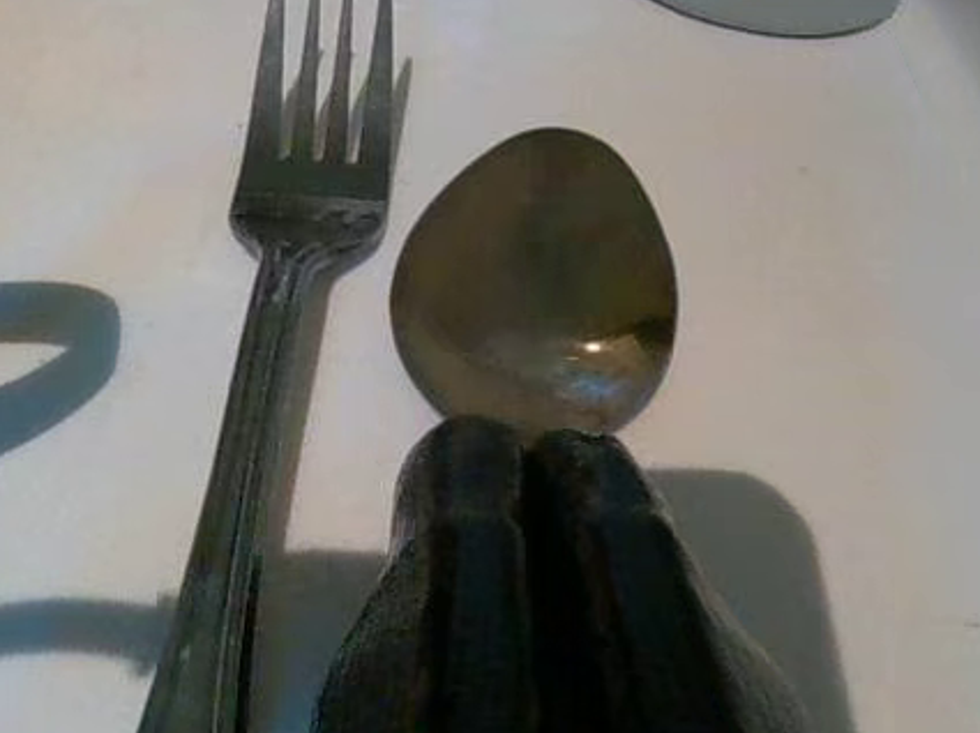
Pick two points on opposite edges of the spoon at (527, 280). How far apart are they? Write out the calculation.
True size ≈ 4.2 cm
Endpoints: (393, 280), (676, 280)
Size in the image = 676 - 393 = 283 px
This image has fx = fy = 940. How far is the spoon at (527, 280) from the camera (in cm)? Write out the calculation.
Distance = focal length * true size / size in the image = 940 * 4.2 / 283 = 14.0 cm
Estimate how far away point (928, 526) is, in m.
0.121
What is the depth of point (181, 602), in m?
0.100
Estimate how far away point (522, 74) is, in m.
0.185
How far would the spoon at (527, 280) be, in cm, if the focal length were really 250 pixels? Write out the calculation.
Distance = focal length * true size / size in the image = 250 * 4.2 / 283 = 3.7 cm
